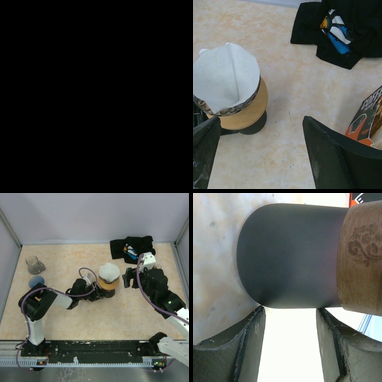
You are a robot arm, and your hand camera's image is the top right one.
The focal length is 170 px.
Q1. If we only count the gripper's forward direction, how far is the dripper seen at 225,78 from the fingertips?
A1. Roughly 10.7cm

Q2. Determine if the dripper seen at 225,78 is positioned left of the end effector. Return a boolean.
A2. True

